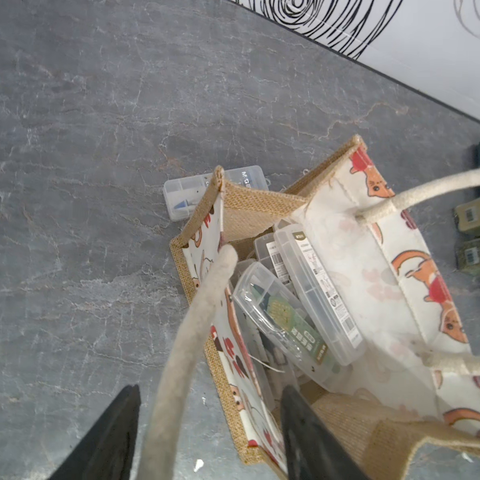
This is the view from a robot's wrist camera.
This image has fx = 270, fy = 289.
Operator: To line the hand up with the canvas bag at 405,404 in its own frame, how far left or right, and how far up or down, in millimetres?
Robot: 153 mm to the right; 113 mm down
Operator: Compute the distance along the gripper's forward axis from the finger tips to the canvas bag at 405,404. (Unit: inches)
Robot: 2.8 in
